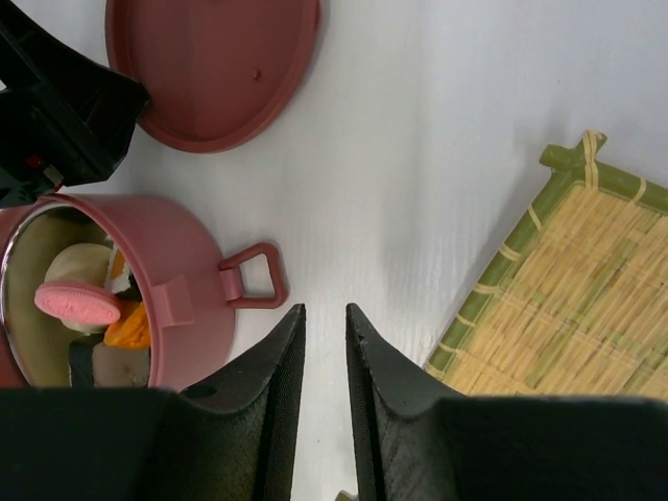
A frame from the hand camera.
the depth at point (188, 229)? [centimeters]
23.8 centimeters
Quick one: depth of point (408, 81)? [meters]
0.202 meters
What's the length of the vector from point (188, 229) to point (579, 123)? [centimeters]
20.6 centimeters
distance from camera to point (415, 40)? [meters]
0.199 meters
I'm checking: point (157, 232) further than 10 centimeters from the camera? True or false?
true
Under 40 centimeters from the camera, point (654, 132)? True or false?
true
